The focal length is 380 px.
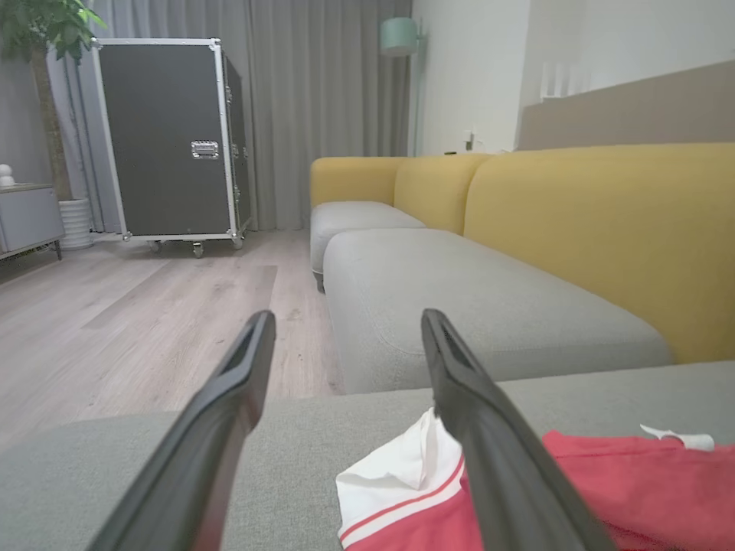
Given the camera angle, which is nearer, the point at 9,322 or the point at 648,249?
the point at 648,249

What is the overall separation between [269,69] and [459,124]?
1.804 meters

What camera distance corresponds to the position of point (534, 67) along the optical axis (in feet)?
5.769

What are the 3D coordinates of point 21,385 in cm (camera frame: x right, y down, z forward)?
(-101.0, 32.0, 99.7)

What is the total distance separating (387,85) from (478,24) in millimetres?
1360

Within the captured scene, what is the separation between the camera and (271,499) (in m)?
0.269

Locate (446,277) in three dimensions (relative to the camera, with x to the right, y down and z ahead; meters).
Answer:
(0.181, 0.005, 0.872)

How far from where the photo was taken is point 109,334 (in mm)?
1327

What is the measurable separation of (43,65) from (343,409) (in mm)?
3286

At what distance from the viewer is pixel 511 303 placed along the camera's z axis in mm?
738

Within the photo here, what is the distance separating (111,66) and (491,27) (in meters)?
2.103

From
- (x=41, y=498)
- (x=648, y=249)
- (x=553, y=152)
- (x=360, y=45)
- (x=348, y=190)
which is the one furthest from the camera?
(x=360, y=45)

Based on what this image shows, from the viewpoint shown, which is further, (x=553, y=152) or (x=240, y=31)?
(x=240, y=31)

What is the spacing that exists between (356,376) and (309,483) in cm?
42.1

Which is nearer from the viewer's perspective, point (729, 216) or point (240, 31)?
point (729, 216)

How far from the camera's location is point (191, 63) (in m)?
2.135

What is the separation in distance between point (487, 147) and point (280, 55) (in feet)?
6.972

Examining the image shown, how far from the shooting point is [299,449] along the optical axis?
0.323 meters

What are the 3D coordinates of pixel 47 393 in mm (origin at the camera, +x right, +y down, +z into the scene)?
(-901, 332, 968)

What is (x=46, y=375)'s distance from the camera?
3.462 ft

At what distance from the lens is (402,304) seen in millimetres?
747

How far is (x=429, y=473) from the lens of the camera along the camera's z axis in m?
0.289

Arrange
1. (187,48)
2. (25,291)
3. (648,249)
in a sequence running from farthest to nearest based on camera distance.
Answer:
(187,48), (25,291), (648,249)
